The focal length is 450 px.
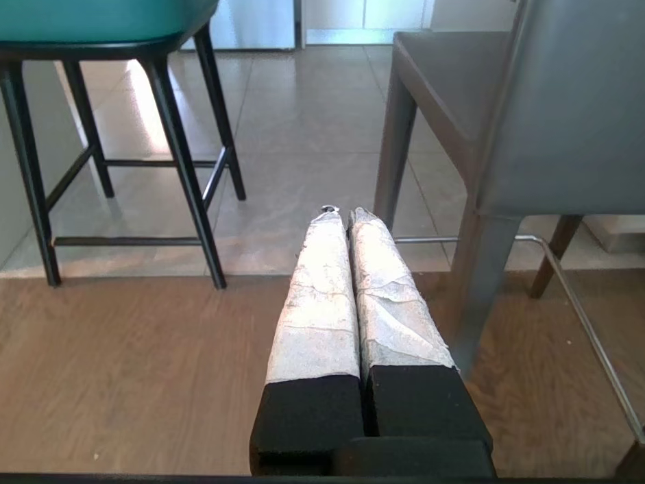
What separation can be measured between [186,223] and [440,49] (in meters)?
0.857

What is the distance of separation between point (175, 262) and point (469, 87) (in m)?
0.842

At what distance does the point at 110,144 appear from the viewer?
158.4 centimetres

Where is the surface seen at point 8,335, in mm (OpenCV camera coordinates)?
(-673, 201, 921)

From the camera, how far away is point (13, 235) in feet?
3.681

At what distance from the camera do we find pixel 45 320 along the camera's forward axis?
3.136 ft

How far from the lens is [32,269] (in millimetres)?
1077

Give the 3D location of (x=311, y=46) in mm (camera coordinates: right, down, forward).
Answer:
(-57, -1084, 2477)

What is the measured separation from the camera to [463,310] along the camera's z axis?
455 millimetres

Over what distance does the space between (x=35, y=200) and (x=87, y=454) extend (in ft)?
1.697

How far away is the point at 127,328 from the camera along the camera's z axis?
0.951m

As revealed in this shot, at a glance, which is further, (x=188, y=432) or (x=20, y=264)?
(x=20, y=264)

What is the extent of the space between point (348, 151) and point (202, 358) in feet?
3.103

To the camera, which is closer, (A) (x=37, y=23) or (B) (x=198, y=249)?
(A) (x=37, y=23)

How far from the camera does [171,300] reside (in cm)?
101.4

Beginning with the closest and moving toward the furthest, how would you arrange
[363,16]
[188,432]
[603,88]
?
1. [603,88]
2. [188,432]
3. [363,16]

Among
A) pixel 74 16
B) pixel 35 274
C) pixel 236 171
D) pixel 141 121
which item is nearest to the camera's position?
pixel 74 16

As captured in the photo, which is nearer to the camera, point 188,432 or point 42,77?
point 188,432

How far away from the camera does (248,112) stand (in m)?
1.824

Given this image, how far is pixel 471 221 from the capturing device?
16.10 inches

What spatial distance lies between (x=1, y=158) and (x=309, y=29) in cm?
181.7

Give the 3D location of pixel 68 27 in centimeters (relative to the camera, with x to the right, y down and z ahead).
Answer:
(-38.6, -32.6, 66.1)

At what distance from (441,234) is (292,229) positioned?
1.334 feet
